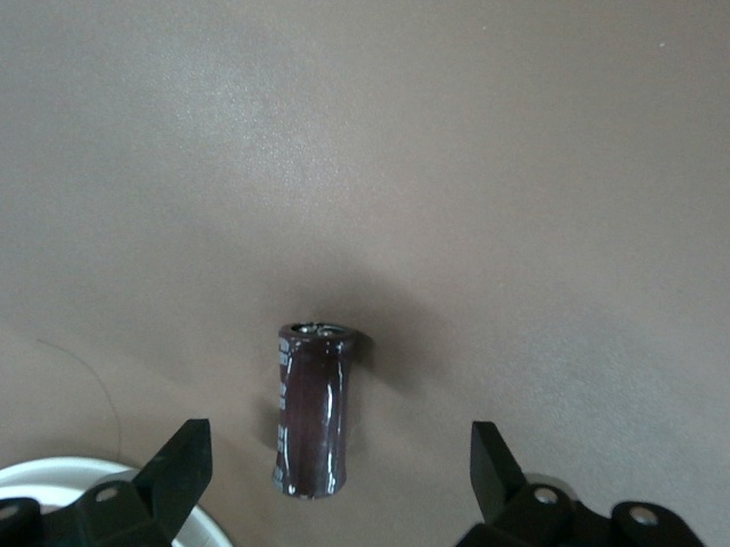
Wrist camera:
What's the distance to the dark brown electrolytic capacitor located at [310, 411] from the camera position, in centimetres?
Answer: 16.2 centimetres
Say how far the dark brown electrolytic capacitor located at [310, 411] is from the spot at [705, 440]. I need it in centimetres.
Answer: 16.7 centimetres
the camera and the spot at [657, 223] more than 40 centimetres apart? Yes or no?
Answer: no
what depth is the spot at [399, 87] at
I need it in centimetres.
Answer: 17.6 centimetres
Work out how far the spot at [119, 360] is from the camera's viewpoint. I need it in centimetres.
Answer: 18.9 centimetres
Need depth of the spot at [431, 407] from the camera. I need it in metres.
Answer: 0.187 metres
